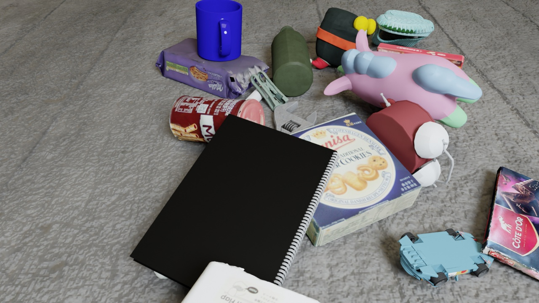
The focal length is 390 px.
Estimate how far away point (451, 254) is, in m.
0.394
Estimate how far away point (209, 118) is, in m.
0.521
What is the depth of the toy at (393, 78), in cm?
56.2
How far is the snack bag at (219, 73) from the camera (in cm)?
72.4
